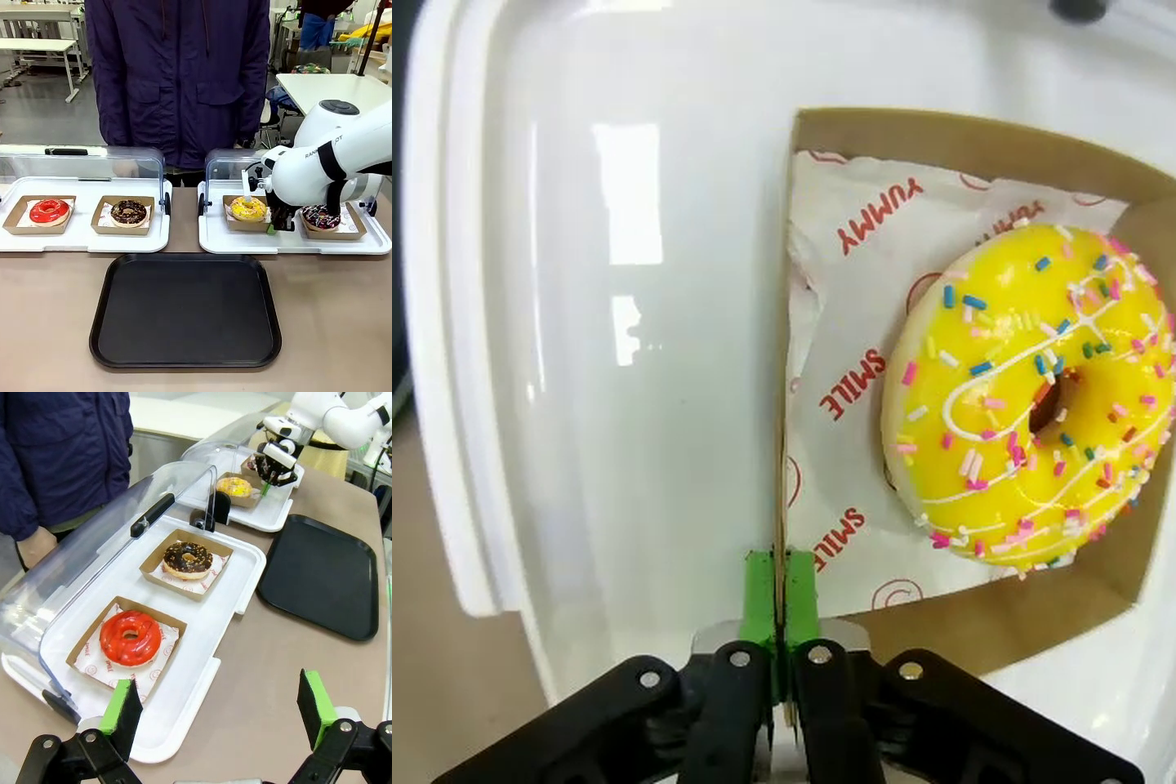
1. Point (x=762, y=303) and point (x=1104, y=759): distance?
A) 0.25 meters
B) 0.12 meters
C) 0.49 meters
B)
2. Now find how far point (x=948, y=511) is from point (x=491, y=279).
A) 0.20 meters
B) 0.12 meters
B)
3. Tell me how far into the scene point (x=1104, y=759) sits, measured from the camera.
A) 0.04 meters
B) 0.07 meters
B)
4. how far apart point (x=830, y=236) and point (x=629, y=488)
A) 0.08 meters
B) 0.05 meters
A)
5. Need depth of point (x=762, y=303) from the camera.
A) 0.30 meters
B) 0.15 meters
B)
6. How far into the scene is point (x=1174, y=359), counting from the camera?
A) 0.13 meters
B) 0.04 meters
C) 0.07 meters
A)
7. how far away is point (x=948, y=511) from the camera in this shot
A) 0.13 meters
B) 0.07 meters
A)
